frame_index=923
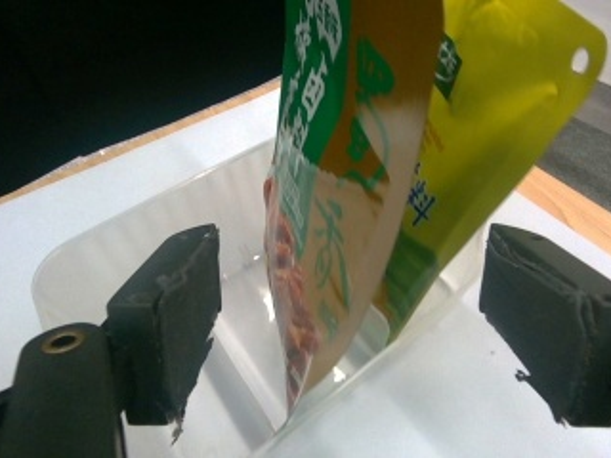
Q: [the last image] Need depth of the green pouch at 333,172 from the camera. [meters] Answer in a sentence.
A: Relative to the camera, the green pouch at 333,172 sits at a depth of 0.125 m.
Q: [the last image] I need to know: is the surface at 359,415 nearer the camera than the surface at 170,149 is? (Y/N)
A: Y.
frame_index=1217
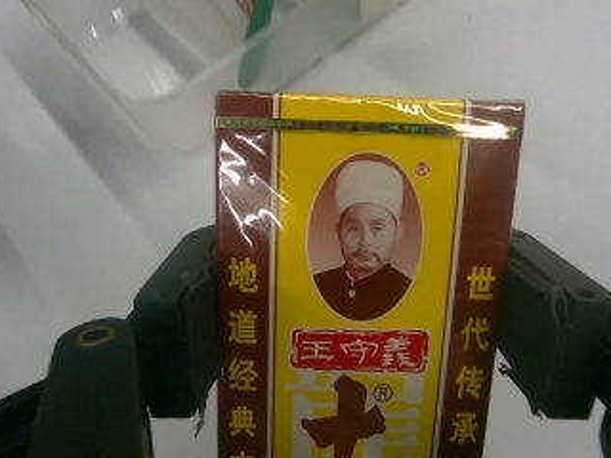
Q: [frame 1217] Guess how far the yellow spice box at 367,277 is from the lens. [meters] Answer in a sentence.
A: The camera sees the yellow spice box at 367,277 at a depth of 0.079 m.
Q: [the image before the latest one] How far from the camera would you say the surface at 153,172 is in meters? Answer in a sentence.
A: The distance from the camera to the surface at 153,172 is 0.408 m.
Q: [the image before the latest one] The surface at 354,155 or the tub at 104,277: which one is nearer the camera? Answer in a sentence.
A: Between the tub at 104,277 and the surface at 354,155, the nearer to the camera turns out to be the surface at 354,155.
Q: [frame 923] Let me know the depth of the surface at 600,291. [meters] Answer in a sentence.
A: The photo places the surface at 600,291 at a depth of 0.068 m.
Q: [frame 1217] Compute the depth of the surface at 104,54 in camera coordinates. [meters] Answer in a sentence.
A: The distance between the camera and the surface at 104,54 comes out to 0.268 m.
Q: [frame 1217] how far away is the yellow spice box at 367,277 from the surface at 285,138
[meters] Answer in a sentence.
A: distance from the surface at 285,138 to the yellow spice box at 367,277 is roughly 0.030 m
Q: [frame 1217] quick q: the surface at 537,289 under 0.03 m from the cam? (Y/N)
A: N.
